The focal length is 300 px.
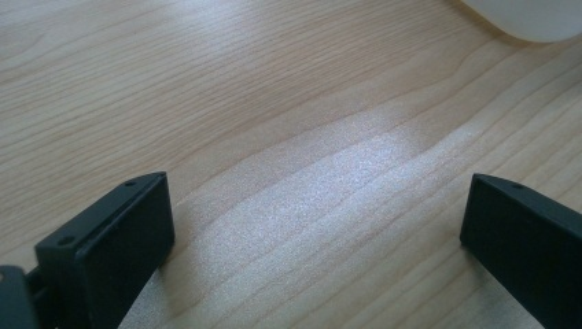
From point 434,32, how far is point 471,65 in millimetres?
24

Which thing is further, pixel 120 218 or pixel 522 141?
pixel 522 141

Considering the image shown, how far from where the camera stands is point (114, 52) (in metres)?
0.134

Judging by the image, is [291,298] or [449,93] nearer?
[291,298]

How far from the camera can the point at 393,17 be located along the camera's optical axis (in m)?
0.142

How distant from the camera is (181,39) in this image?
0.137 metres

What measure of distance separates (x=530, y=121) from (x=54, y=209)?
0.180m

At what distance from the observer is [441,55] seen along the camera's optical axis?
132 millimetres

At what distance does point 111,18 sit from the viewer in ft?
0.471

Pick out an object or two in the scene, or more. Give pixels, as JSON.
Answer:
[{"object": "tub", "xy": [533, 14]}]

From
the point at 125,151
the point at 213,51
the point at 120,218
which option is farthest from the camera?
the point at 213,51

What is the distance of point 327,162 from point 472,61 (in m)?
0.083

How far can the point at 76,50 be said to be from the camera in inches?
5.32

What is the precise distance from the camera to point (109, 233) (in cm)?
6.0

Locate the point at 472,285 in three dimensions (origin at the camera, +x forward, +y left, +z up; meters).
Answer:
(0.091, -0.056, -0.037)

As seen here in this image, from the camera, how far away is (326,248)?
96 millimetres

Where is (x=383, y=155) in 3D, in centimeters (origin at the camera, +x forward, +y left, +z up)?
(11.0, -3.4, 0.3)

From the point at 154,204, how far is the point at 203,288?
32 millimetres
